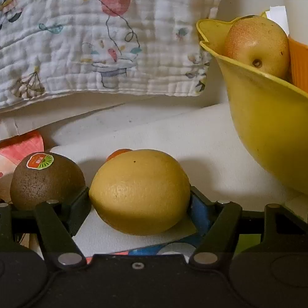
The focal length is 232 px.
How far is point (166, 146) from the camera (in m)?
0.219
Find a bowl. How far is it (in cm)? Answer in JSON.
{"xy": [290, 140], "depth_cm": 10.5}
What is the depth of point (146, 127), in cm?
24.9
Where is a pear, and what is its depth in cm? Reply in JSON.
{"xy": [256, 47], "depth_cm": 13.6}
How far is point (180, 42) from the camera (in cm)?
18.9
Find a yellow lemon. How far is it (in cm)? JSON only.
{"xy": [140, 191], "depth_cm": 11.4}
